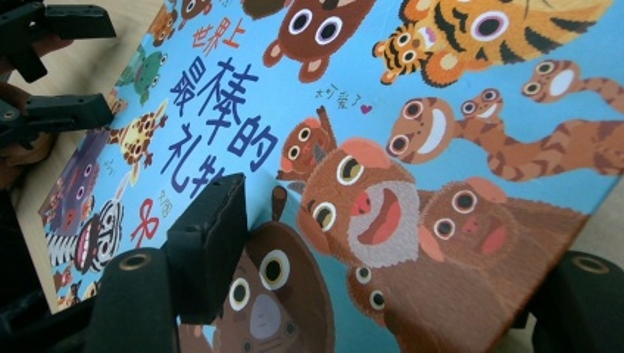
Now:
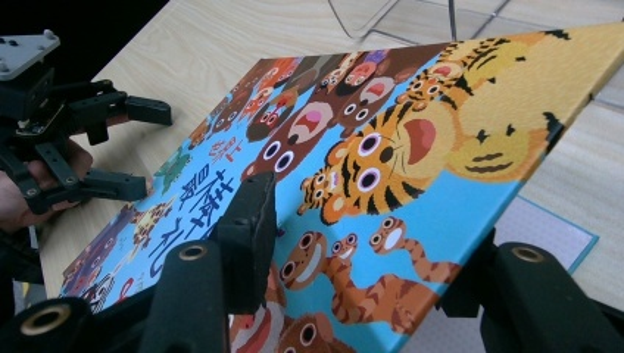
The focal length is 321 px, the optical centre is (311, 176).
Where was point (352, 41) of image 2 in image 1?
out of view
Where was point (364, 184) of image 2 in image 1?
moved
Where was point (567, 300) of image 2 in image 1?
on the gripper
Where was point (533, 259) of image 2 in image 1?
on the gripper
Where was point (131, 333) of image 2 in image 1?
on the gripper
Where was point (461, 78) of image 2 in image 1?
out of view
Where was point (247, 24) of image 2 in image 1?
out of view
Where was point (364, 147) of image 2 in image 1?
out of view
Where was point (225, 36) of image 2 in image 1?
out of view
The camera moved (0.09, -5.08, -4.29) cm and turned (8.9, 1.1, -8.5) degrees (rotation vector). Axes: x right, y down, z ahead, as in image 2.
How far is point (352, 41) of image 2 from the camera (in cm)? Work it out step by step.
In image 1: out of view, so can't triangulate
Depth ≈ 26.4 cm
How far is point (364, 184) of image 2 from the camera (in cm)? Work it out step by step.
In image 1: it moved, so can't triangulate
Depth ≈ 9.2 cm
